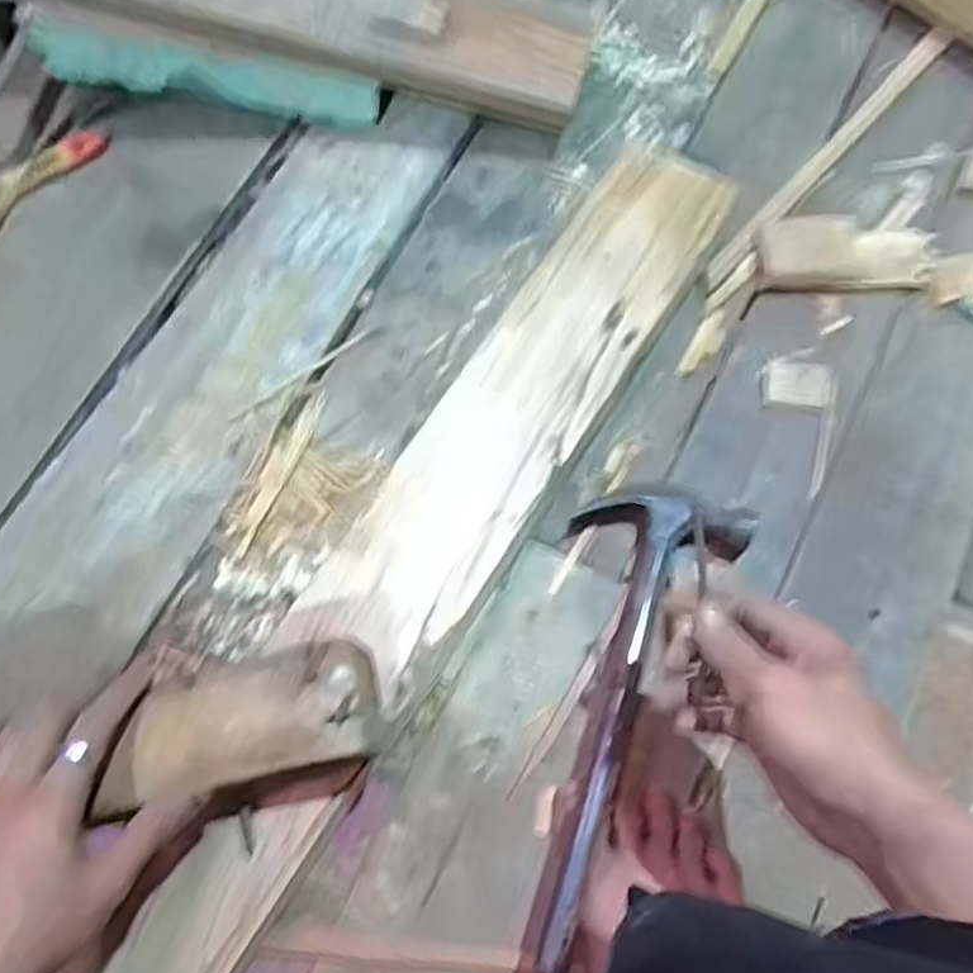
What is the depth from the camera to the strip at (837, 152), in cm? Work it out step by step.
Opposite edges: (943, 33), (706, 283)
Real size across the line of sight ≈ 29.1 cm
Size in the image = √((943 − 706)² + (283 − 33)²) = 344 px
Focal length ≈ 780 px
Distance = focal length × real size / size in the image = 780 × 29.1 / 344 = 66.0 cm
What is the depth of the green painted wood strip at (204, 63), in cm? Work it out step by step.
Opposite edges: (25, 39), (381, 112)
Real size across the line of sight ≈ 30.4 cm
Size in the image = √((381 − 25)² + (112 − 39)²) = 363 px
Distance = focal length × real size / size in the image = 780 × 30.4 / 363 = 65.3 cm
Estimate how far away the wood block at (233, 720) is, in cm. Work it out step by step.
Opposite edges: (102, 762), (380, 708)
Real size across the line of sight ≈ 15.8 cm
Size in the image = √((380 − 102)² + (762 − 708)²) = 283 px
Distance = focal length × real size / size in the image = 780 × 15.8 / 283 = 43.5 cm
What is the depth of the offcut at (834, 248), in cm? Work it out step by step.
Opposite edges: (756, 252), (931, 254)
Real size across the line of sight ≈ 14.2 cm
Size in the image = √((931 − 756)² + (254 − 252)²) = 175 px
Distance = focal length × real size / size in the image = 780 × 14.2 / 175 = 63.3 cm
